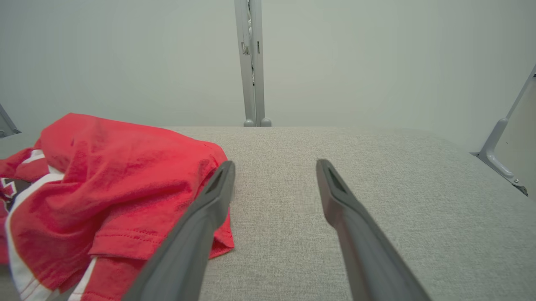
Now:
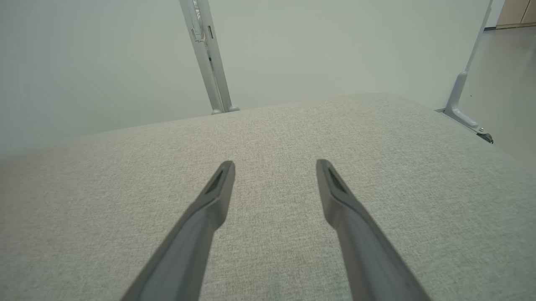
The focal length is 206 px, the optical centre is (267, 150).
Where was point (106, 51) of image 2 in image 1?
[159, 52]
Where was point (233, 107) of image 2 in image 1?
[265, 119]
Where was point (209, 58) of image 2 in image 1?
[252, 72]
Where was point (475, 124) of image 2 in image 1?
[510, 174]
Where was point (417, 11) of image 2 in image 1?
[465, 53]
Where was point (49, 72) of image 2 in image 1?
[104, 63]
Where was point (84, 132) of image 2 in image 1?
[123, 122]
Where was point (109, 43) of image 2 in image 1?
[164, 45]
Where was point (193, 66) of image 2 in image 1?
[236, 77]
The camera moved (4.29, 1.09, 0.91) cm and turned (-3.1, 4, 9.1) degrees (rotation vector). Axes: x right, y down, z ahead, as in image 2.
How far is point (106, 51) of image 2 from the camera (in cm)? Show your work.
Match in image 1: (159, 52)
Lens distortion: too large to triangulate
Estimated depth ≈ 56.7 cm
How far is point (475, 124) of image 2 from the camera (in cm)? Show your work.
Match in image 1: (510, 174)
Lens distortion: too large to triangulate
Estimated depth ≈ 78.7 cm
